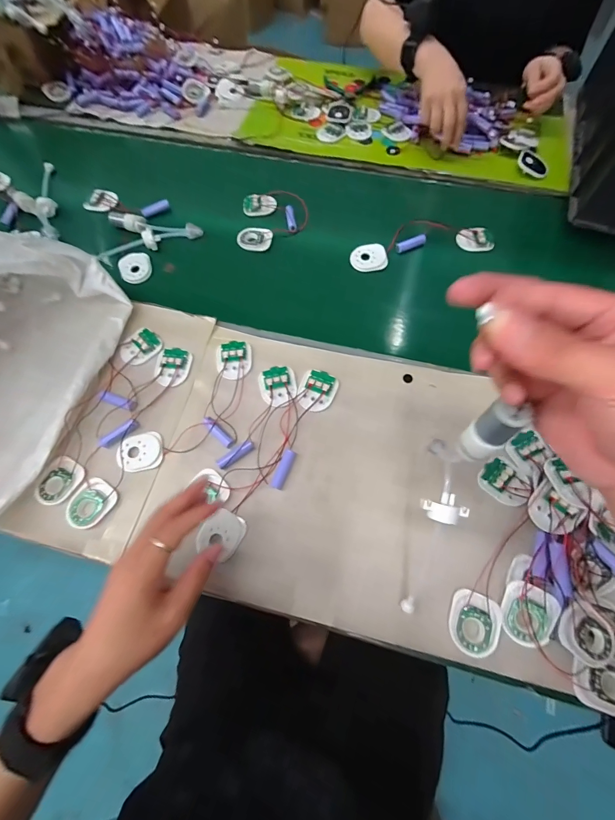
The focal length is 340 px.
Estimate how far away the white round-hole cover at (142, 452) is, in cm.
42.3
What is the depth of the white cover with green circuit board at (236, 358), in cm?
47.0
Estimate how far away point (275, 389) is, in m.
0.448
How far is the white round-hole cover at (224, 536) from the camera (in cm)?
39.2
